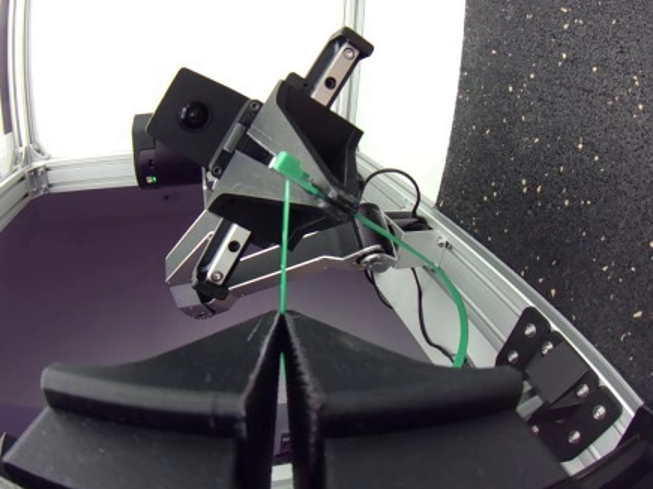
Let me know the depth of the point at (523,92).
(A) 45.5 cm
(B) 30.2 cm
(B) 30.2 cm

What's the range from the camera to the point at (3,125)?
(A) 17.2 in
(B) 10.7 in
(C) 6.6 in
(A) 17.2 in

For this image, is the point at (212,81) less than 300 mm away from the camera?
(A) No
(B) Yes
(B) Yes

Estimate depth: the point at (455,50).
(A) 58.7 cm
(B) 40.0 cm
(B) 40.0 cm

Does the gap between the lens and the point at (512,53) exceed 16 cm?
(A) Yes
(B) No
(A) Yes

